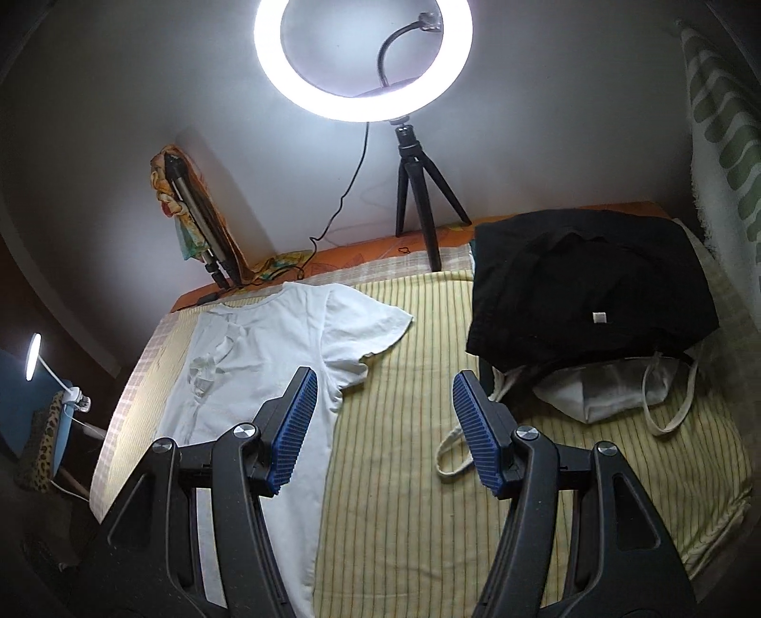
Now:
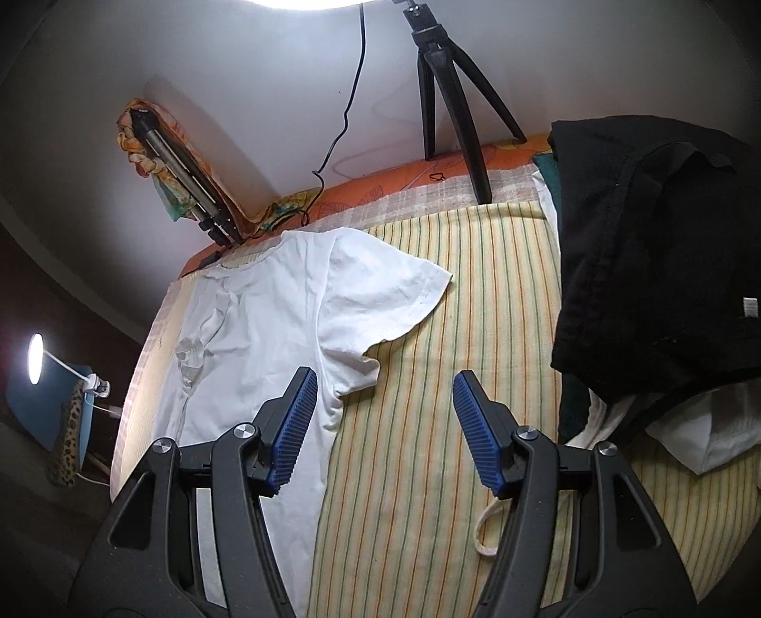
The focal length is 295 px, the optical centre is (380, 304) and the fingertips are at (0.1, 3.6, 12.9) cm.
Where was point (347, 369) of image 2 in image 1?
[345, 372]
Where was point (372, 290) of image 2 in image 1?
[360, 326]
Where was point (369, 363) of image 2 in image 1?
[362, 367]
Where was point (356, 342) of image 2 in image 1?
[353, 354]
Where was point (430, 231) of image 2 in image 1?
[398, 289]
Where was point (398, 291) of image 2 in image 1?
[377, 326]
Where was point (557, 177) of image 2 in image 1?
[480, 256]
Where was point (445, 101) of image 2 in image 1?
[415, 200]
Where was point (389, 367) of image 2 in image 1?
[373, 371]
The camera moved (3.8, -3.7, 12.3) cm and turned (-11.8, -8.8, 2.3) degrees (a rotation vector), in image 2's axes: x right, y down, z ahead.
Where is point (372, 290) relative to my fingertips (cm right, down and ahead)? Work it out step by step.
Match in image 1: (360, 326)
Lens distortion: small
Without the rotation = (360, 326) rotated by (11.8, 8.8, -2.3) degrees = (405, 265)
Disparity in x = 405 - 372 = 33 px
Pixels from centre = 405 - 380 = 25 px
Depth = (focal length * move right - pixels from centre * move ahead) / disparity = (295 * 3.8 - 25 * 12.3) / 33 = (1121 - 307.5) / 33 = 813.5 / 33 = 24.7 cm
Right of the camera = (x - centre x) * depth / focal length = (372 - 380) * 24.7 / 295 = -0.7 cm
Down from the camera = (y - centre y) * depth / focal length = (290 - 304) * 24.7 / 295 = -1.2 cm
Offset = (right, down, depth) - fingertips = (-0.7, -1.2, 24.7) - (0.1, 3.6, 12.9) = (-0.8, -4.8, 11.8) cm
If I closed now, would that point be between the fingertips? no
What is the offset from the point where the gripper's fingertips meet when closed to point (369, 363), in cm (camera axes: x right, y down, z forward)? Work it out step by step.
Match in image 1: (362, 367)
Lens distortion: small
Without the rotation = (362, 367) rotated by (11.8, 8.8, -2.3) degrees = (409, 305)
Disparity in y = 305 - 363 = -58 px
Pixels from centre = 305 - 304 = 1 px
Depth = (focal length * move down - pixels from centre * move ahead) / disparity = (295 * (-3.7) - 1 * 12.3) / (-58) = (-1091.5 - 12.3) / (-58) = -1103.8 / (-58) = 19.0 cm
Right of the camera = (x - centre x) * depth / focal length = (369 - 380) * 19.0 / 295 = -0.7 cm
Down from the camera = (y - centre y) * depth / focal length = (363 - 304) * 19.0 / 295 = 3.8 cm
Offset = (right, down, depth) - fingertips = (-0.7, 3.8, 19.0) - (0.1, 3.6, 12.9) = (-0.8, 0.2, 6.1) cm
If I closed now, would that point be between the fingertips? no
